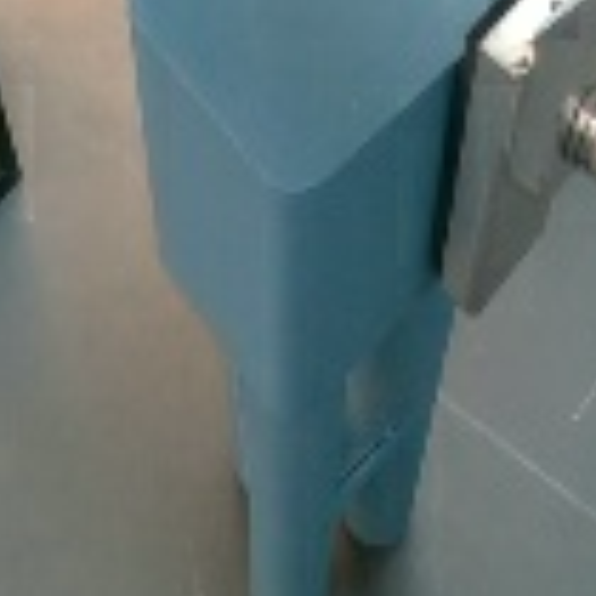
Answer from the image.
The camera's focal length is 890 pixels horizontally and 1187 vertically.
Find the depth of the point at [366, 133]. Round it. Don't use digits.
Eleven centimetres.

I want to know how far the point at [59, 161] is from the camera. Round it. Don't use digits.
Thirty centimetres.

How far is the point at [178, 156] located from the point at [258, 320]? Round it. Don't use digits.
Two centimetres.

